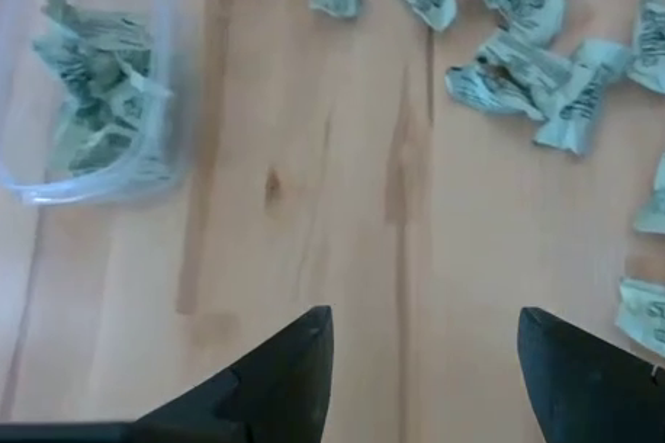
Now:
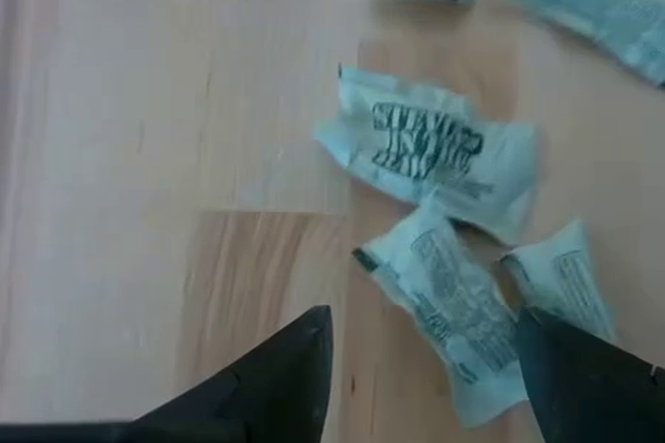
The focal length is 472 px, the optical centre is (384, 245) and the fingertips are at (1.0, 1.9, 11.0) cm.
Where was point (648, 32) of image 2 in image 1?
out of view
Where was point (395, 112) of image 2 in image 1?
out of view
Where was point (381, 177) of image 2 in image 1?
[663, 348]
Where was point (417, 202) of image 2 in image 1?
out of view
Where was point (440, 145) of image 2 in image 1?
out of view
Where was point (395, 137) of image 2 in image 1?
out of view
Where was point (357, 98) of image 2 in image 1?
[637, 297]
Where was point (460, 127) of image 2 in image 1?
out of view
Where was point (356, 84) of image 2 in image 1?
[634, 289]
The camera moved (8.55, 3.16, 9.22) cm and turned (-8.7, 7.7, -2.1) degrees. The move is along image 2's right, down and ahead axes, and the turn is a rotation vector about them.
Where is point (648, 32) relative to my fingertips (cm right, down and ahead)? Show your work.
Same point in image 1: out of view, so can't triangulate
Estimated depth ≈ 11.7 cm
Right of the camera = (x − centre x) × depth / focal length = (648 − 384) × 11.7 / 472 = 6.5 cm
Down from the camera = (y − centre y) × depth / focal length = (32 − 245) × 11.7 / 472 = -5.3 cm
From the fingertips = (right, down, depth) − fingertips = (6.5, -5.3, 11.7) − (1.0, 1.9, 11.0) = (5.5, -7.2, 0.7) cm
Between the fingers? no
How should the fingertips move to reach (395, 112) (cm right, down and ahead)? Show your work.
Same point in image 1: out of view, so can't triangulate
Estimated depth ≈ 11.7 cm
Right of the camera = (x − centre x) × depth / focal length = (395 − 384) × 11.7 / 472 = 0.3 cm
Down from the camera = (y − centre y) × depth / focal length = (112 − 245) × 11.7 / 472 = -3.3 cm
From the fingertips = (right, down, depth) − fingertips = (0.3, -3.3, 11.7) − (1.0, 1.9, 11.0) = (-0.7, -5.2, 0.7) cm
Between the fingers? no
